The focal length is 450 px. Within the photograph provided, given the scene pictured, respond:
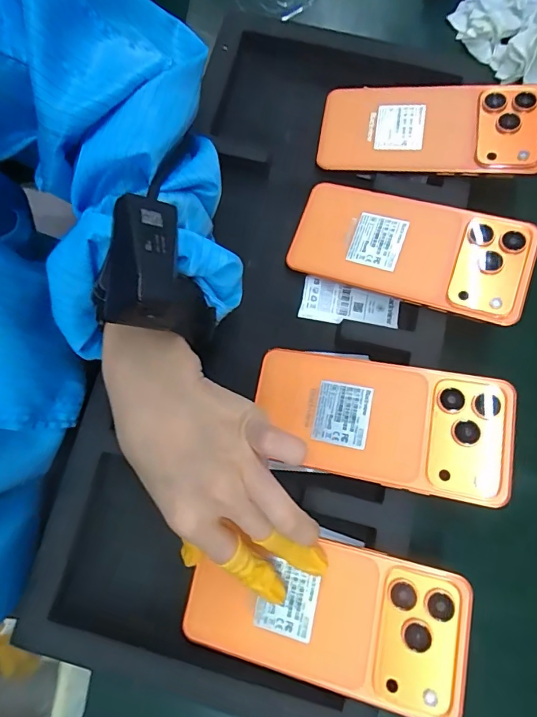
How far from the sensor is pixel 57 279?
9.53 inches

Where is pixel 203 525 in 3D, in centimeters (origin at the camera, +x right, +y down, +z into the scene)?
(-3.4, 8.6, 24.3)

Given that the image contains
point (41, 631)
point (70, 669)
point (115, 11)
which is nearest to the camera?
point (115, 11)

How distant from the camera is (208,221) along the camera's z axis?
281 millimetres

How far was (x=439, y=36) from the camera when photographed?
15.06 inches

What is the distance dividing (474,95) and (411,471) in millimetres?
283

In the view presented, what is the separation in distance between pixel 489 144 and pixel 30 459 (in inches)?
14.89

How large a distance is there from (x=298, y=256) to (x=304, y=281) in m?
0.020

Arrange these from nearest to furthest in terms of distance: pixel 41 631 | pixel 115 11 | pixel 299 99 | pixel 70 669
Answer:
pixel 115 11
pixel 41 631
pixel 70 669
pixel 299 99

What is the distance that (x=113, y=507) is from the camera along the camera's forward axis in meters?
0.317

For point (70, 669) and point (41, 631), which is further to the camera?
point (70, 669)

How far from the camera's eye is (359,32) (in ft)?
1.177

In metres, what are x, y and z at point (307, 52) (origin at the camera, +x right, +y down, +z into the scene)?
(0.033, -0.257, 0.360)

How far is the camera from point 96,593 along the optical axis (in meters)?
0.293

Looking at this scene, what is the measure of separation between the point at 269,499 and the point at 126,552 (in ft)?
0.417

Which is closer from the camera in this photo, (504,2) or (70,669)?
(70,669)

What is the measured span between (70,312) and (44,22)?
0.143m

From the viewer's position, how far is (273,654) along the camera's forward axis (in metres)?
0.280

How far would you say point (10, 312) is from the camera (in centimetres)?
24.3

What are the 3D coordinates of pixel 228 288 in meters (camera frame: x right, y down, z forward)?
(-0.025, -0.045, 0.285)

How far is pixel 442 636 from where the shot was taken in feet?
0.856

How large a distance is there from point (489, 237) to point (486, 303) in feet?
0.160

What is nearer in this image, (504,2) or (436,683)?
(436,683)
